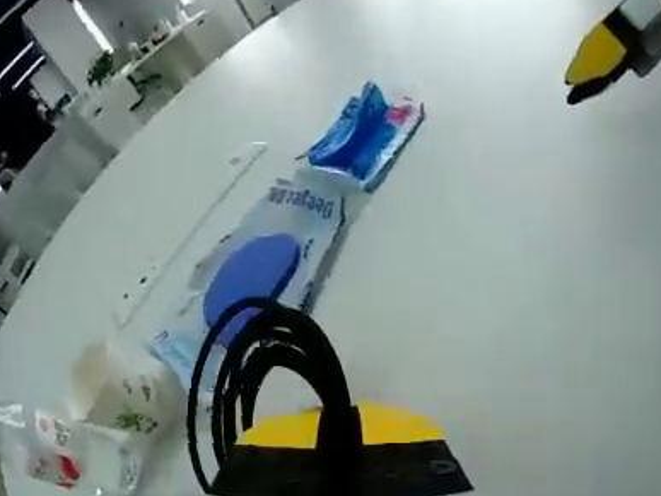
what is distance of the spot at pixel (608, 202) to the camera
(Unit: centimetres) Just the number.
21.3
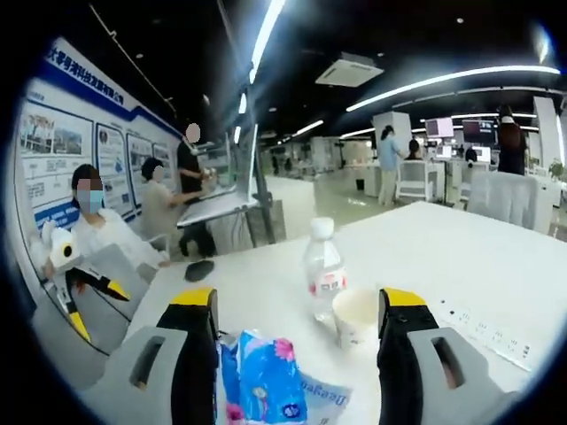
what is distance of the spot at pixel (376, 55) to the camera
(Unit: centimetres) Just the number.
207.2
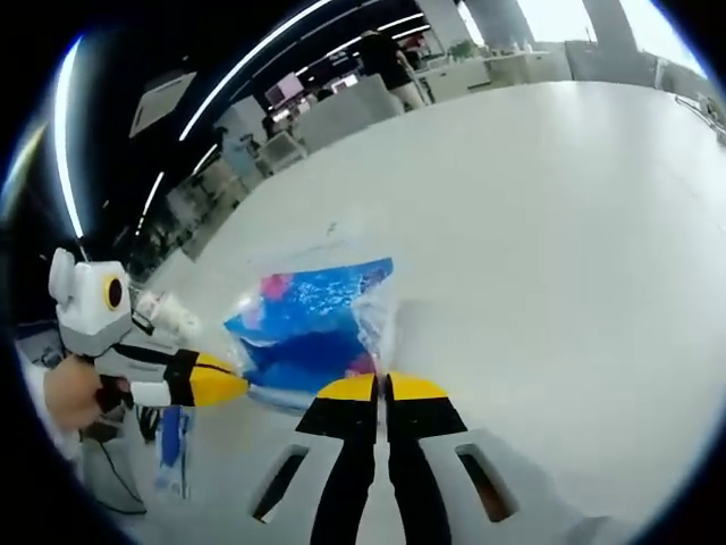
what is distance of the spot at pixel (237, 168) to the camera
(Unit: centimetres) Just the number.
291.1
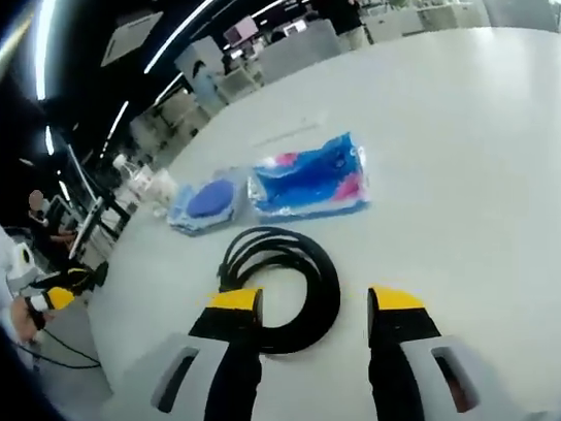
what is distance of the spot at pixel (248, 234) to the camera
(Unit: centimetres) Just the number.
24.9
